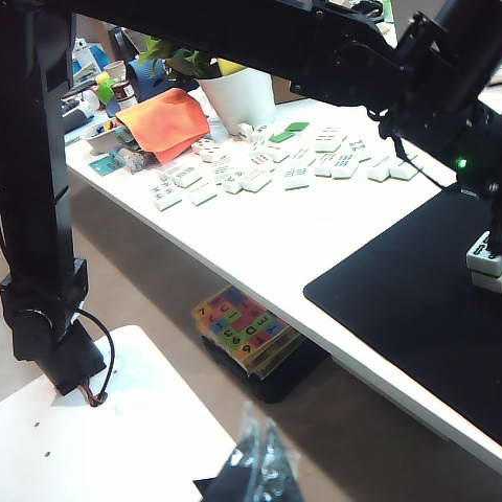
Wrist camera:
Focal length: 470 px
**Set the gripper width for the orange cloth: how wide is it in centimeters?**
15.9cm

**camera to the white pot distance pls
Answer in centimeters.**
99.0cm

